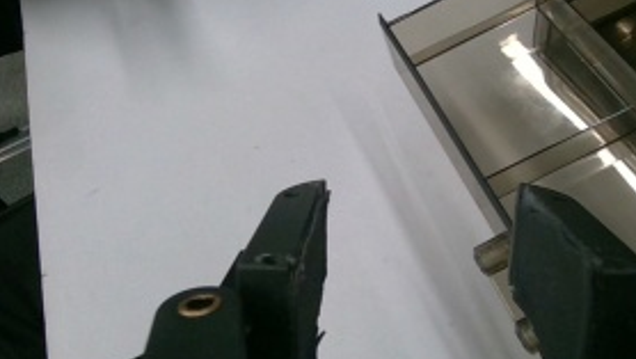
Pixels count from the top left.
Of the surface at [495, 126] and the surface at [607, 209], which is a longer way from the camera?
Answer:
the surface at [495, 126]
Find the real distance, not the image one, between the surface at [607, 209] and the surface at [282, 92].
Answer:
~7 in
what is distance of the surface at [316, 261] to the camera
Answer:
~3 in
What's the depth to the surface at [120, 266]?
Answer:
~10 in
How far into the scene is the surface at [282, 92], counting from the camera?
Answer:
~11 in
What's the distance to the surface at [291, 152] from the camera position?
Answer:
~10 in
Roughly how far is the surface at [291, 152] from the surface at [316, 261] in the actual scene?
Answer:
~6 in
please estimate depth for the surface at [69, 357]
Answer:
~9 in
